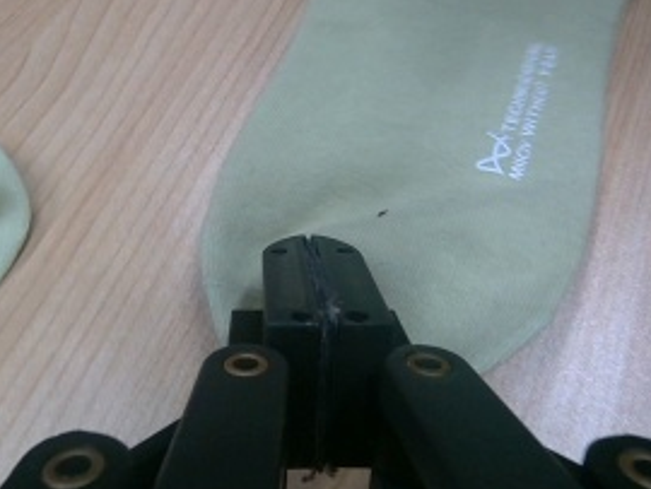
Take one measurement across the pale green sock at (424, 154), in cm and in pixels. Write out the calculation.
Actual size ≈ 8.3 cm
Edge pixels: (244, 129), (595, 178)
Size in pixels = √((595 - 244)² + (178 - 129)²) = 354 px
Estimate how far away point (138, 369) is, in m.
0.114
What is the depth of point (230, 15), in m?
0.160
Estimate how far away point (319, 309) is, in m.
0.080
